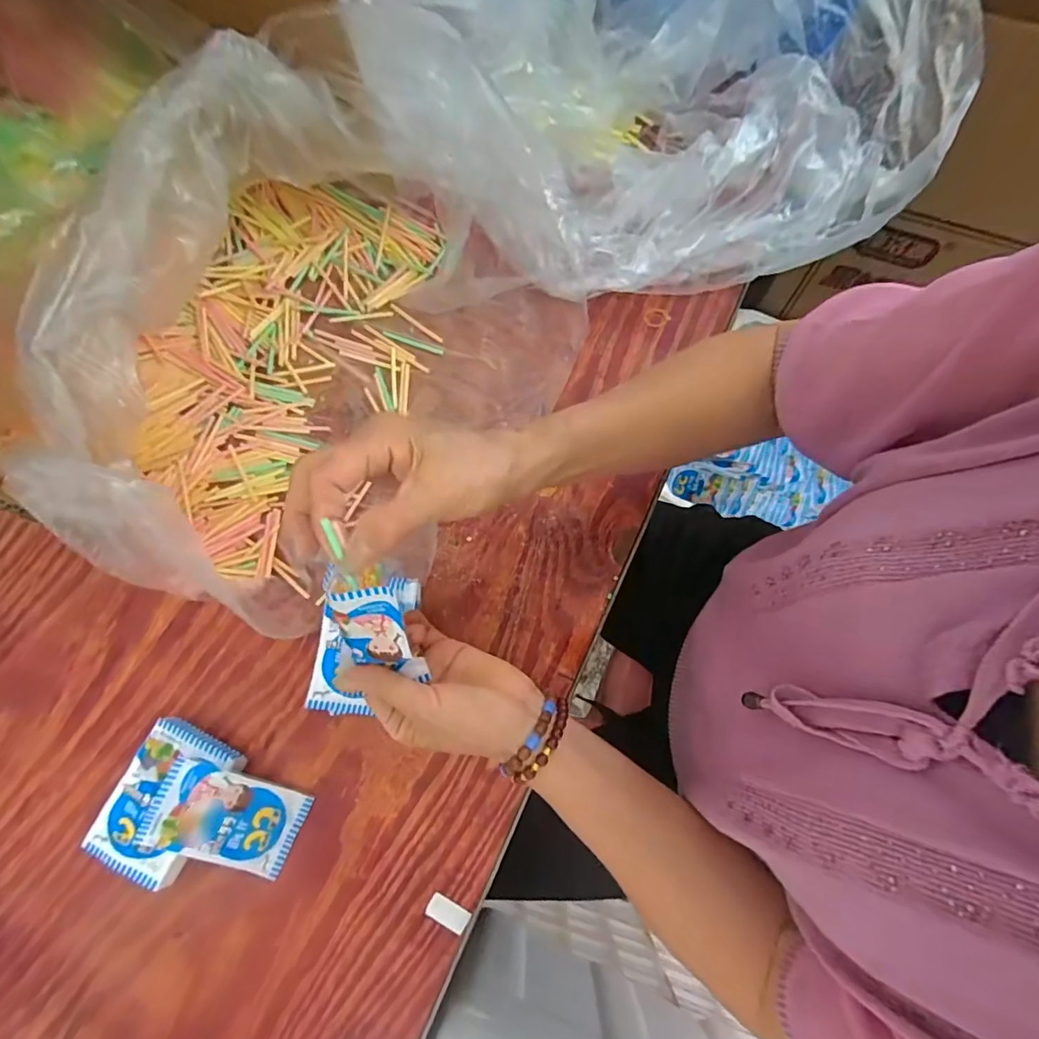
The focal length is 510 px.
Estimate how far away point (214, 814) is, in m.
0.384
